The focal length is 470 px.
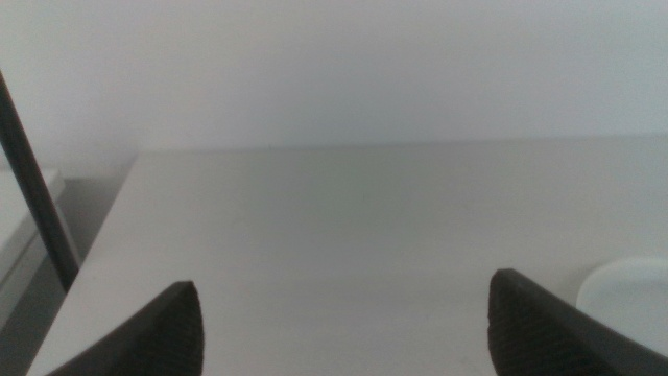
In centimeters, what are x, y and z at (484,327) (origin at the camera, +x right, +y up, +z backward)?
(12.8, -11.8, -40.3)

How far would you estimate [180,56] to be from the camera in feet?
1.909

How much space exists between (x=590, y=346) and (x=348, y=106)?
566 mm

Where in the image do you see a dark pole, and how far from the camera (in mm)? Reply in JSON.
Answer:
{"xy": [37, 198], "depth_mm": 416}

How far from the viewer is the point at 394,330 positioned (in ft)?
1.315

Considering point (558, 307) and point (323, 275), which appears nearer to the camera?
point (558, 307)

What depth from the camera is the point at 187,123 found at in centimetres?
63.4

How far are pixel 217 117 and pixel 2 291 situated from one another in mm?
309

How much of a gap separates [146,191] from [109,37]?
0.618 feet

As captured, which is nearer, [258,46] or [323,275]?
[323,275]

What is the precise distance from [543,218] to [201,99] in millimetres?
439

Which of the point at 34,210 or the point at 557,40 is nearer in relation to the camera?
the point at 34,210

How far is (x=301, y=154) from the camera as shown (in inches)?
25.86

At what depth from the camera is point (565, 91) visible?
62.8cm

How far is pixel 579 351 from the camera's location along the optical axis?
0.265 ft

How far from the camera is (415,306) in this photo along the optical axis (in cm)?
42.3

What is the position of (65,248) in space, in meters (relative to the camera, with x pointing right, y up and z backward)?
(-0.255, -0.057, -0.451)

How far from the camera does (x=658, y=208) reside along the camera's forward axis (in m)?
0.547
